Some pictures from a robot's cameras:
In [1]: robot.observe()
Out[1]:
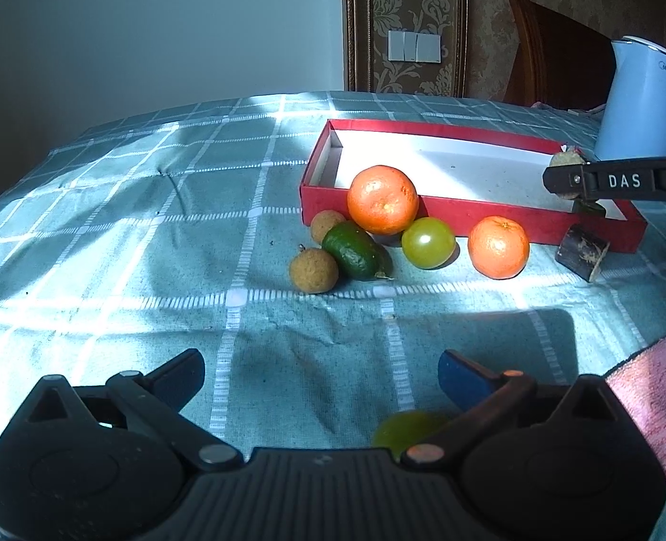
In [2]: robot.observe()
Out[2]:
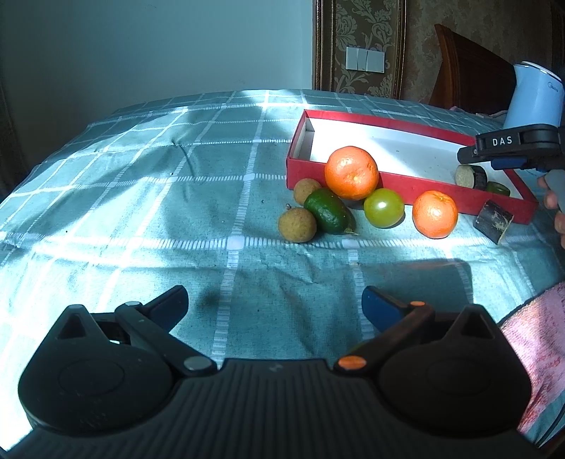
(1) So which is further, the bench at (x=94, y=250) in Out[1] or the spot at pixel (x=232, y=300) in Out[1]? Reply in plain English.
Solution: The bench at (x=94, y=250) in Out[1] sits farther back.
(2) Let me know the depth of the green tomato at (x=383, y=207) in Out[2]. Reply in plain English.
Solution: Depth: 20.2 centimetres.
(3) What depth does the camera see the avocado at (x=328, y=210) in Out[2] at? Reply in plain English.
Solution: Roughly 19.9 centimetres from the viewpoint.
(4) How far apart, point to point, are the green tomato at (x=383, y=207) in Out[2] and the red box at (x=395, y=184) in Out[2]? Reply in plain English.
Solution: Approximately 4.2 centimetres.
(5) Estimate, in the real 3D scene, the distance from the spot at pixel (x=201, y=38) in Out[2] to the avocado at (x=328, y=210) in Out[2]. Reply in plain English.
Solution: It comes to 84.2 centimetres.
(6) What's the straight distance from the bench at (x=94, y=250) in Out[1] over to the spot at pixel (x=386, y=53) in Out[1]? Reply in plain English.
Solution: Straight line: 88.2 centimetres.
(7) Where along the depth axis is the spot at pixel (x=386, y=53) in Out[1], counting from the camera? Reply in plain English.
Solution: Approximately 82.7 centimetres.
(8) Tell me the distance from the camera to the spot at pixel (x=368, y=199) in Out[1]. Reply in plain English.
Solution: About 21.1 centimetres.
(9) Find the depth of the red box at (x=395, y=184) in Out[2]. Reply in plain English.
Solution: It's about 22.7 centimetres away.
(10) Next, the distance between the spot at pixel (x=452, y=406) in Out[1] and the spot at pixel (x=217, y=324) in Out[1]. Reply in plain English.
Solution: About 13.7 centimetres, straight-line.
